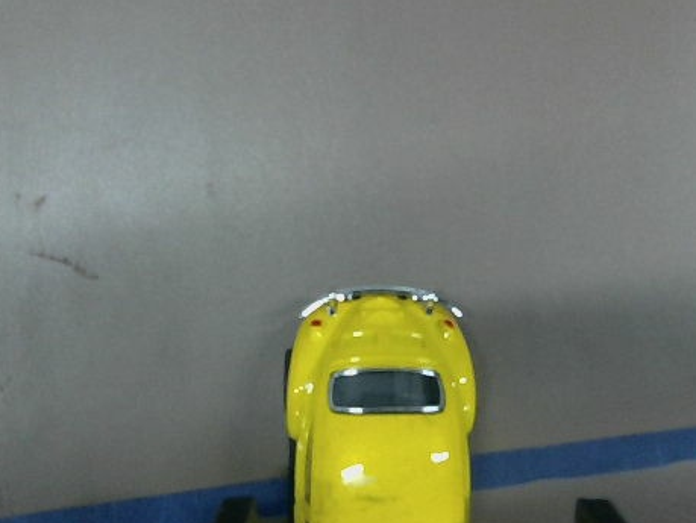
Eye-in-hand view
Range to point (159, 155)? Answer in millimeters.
Around 187 millimeters.
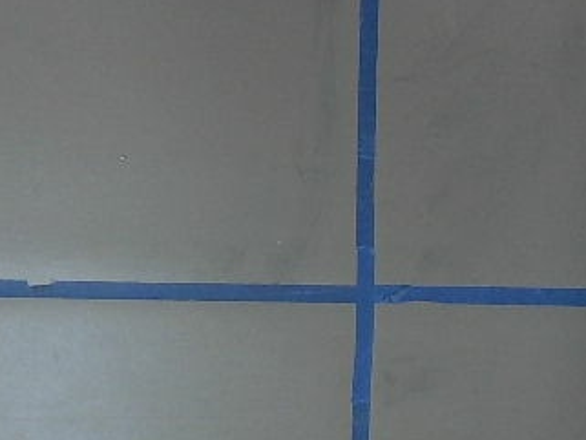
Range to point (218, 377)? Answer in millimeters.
Around 486 millimeters.
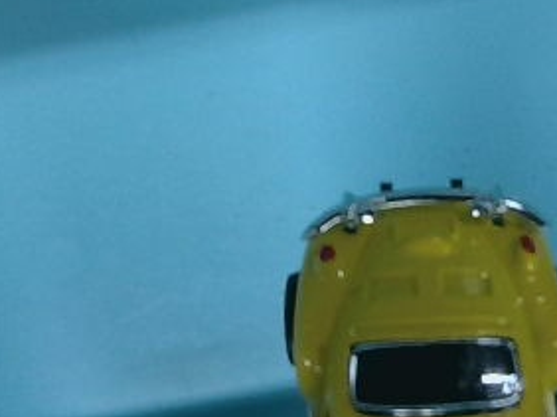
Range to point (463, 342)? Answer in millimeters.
Around 148 millimeters.
